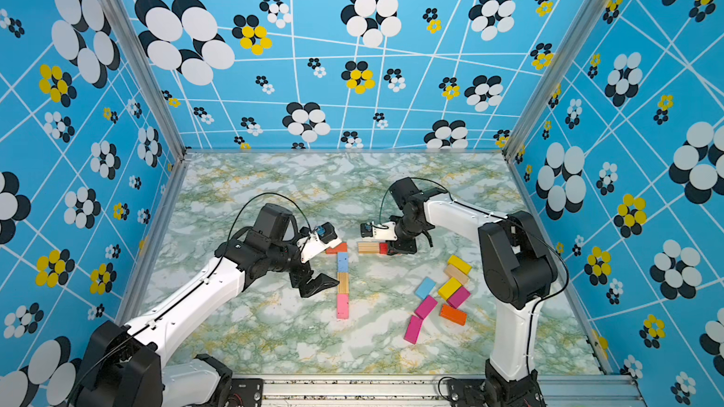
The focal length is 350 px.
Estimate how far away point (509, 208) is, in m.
1.070
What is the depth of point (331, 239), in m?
0.687
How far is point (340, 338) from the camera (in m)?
0.834
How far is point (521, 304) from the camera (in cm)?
54.0
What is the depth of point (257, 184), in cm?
114.2
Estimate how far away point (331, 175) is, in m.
1.162
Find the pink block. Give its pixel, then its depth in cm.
(342, 300), 88.5 cm
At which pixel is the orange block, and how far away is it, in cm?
(446, 311), 87.9 cm
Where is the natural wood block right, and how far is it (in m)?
(451, 271), 0.933 m
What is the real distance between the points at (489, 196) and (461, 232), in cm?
53.2
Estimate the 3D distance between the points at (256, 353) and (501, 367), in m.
0.523
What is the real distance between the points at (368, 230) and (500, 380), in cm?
40.4
